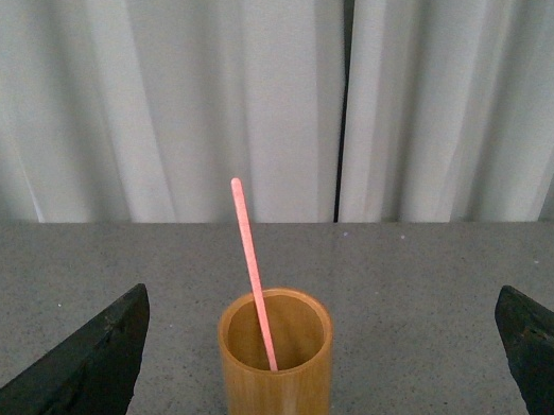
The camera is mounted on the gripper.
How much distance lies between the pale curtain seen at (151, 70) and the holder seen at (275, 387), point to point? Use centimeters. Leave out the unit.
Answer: 40.9
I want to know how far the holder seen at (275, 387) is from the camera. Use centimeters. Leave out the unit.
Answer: 26.5
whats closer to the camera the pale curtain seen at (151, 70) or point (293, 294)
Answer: point (293, 294)
